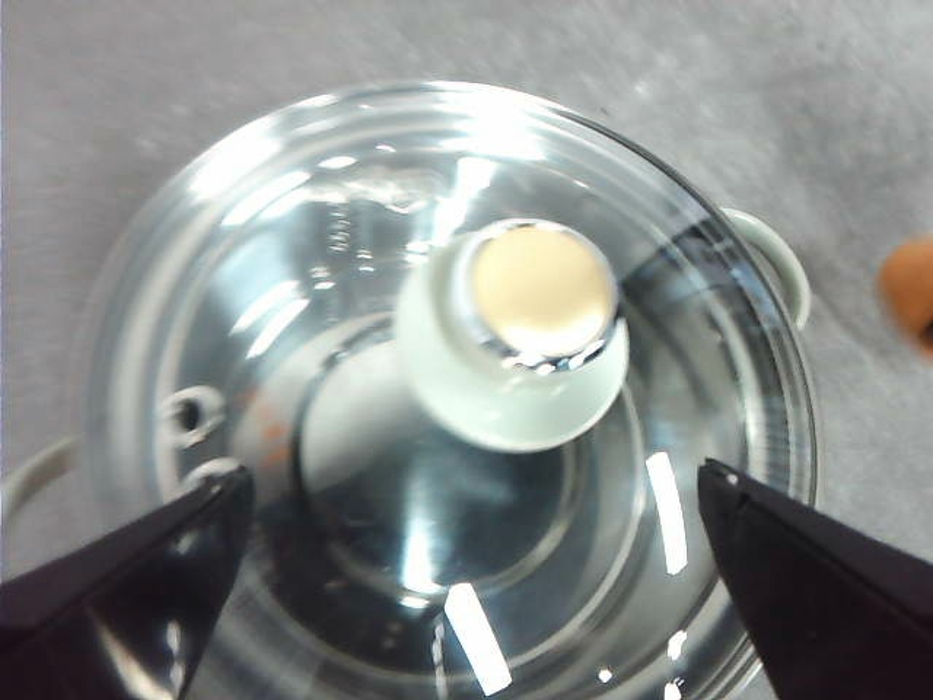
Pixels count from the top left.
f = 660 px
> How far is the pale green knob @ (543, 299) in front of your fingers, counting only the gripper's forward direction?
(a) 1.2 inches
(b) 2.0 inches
b
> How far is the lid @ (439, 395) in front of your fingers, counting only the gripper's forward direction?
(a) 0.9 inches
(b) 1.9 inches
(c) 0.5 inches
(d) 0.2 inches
b
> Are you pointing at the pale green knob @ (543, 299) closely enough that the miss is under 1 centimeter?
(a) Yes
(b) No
b
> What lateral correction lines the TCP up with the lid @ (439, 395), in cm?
Left: 1.0 centimeters.
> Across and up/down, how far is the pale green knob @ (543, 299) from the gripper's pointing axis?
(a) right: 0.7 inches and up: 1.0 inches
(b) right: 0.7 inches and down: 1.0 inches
a
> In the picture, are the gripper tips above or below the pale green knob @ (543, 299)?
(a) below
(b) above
a
